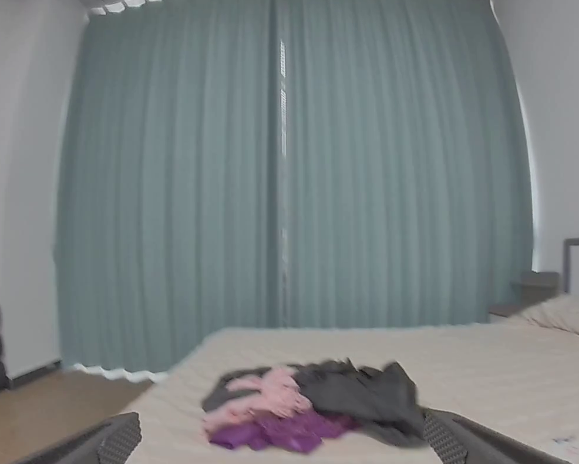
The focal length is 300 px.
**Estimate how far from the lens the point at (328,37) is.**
Approximately 1.91 m.

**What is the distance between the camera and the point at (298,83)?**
Approximately 1.87 m.

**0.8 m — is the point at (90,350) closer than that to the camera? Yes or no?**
No.

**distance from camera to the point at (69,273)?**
Approximately 1.78 m.

